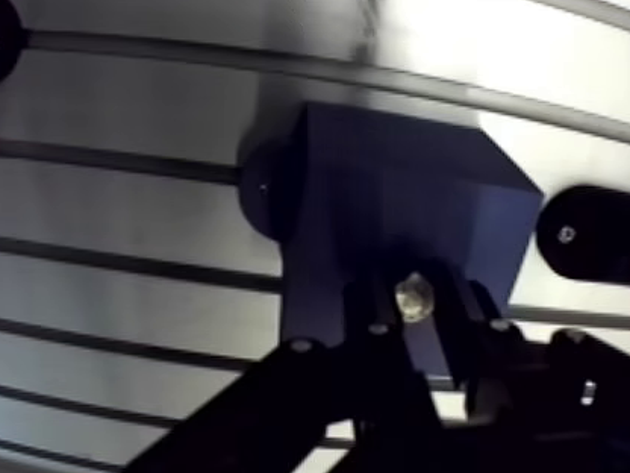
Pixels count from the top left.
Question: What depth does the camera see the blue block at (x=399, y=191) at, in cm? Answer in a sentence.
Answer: The blue block at (x=399, y=191) is at a depth of 16.9 centimetres.

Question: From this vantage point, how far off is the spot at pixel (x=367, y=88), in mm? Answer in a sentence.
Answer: In camera coordinates, the spot at pixel (x=367, y=88) has a depth of 227 millimetres.

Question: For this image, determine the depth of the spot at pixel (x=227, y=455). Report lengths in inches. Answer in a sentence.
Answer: The range from the camera to the spot at pixel (x=227, y=455) is 3.9 inches.

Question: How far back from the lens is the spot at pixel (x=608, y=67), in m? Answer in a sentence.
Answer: In camera coordinates, the spot at pixel (x=608, y=67) has a depth of 0.222 metres.

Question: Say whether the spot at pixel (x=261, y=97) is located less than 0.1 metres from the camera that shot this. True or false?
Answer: false

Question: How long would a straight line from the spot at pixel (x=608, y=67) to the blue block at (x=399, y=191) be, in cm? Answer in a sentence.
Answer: Measured point to point, the spot at pixel (x=608, y=67) and the blue block at (x=399, y=191) are 13.0 centimetres apart.

